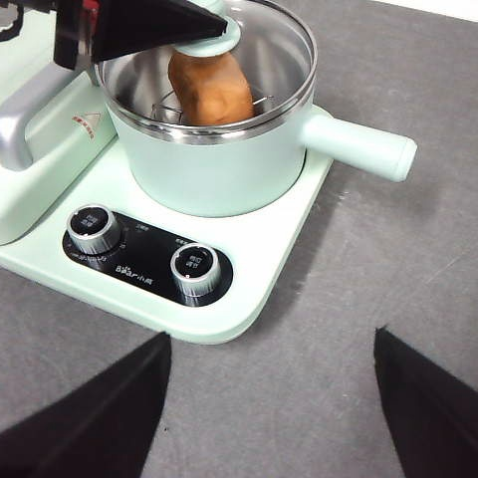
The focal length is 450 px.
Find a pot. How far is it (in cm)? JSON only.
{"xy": [228, 169], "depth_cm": 31.2}
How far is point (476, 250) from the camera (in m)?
0.408
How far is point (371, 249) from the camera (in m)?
0.408
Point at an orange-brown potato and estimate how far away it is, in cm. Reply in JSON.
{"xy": [210, 85], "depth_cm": 32.2}
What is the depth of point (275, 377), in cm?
34.1
